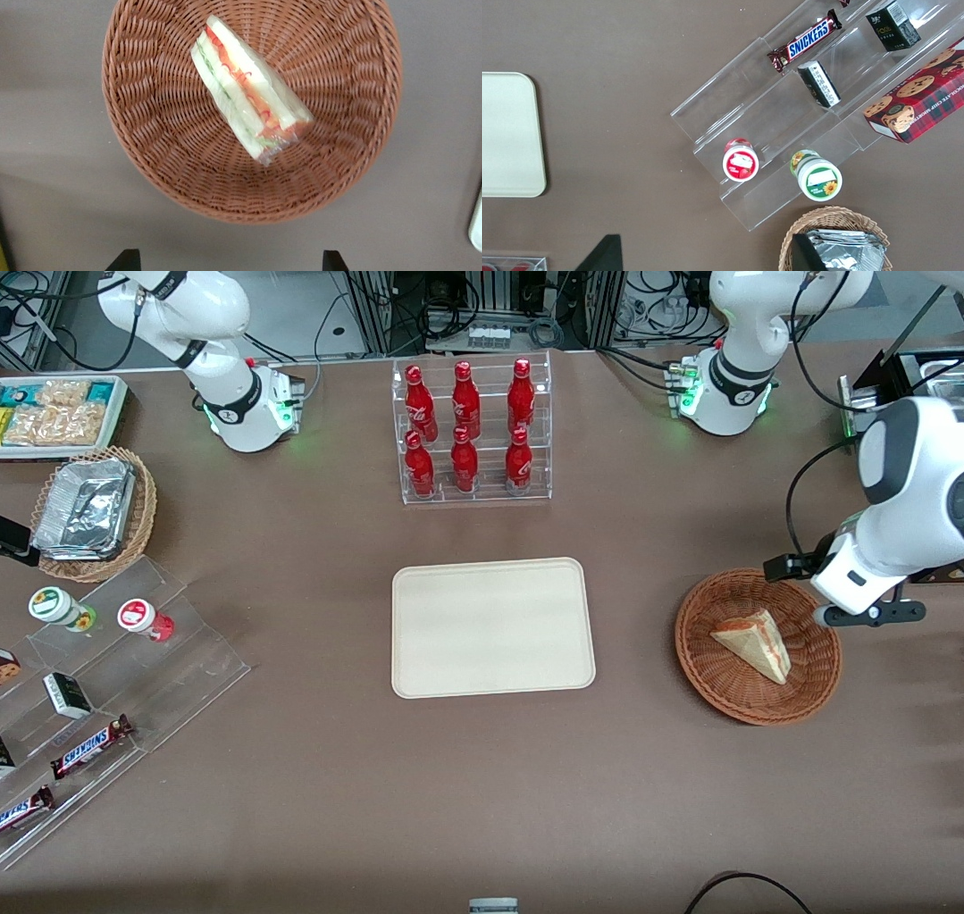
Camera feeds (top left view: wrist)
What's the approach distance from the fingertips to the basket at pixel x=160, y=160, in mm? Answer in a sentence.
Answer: The remaining forward travel before the fingers are even with the basket at pixel x=160, y=160 is 193 millimetres.
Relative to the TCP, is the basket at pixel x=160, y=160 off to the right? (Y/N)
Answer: N
